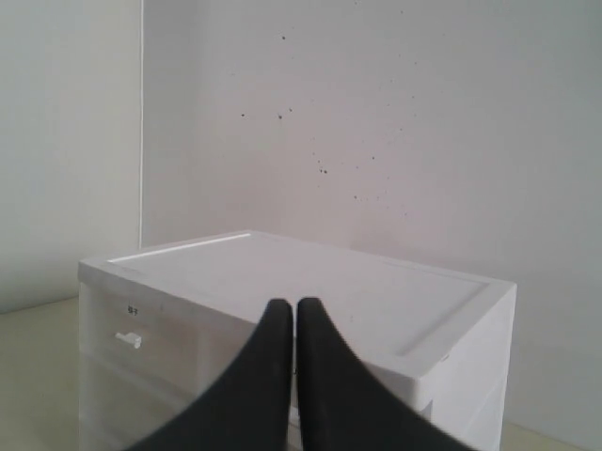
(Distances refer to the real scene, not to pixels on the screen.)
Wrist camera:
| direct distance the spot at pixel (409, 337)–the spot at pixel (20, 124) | 81.0 cm |
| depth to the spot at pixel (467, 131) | 61.8 cm |
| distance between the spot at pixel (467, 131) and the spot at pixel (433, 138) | 4.7 cm |
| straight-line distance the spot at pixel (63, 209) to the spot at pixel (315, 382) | 96.2 cm |
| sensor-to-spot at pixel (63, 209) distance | 91.8 cm |
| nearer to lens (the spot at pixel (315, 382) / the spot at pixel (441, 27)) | The spot at pixel (315, 382) |
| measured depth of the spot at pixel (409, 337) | 31.4 cm |
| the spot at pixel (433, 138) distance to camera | 64.6 cm |
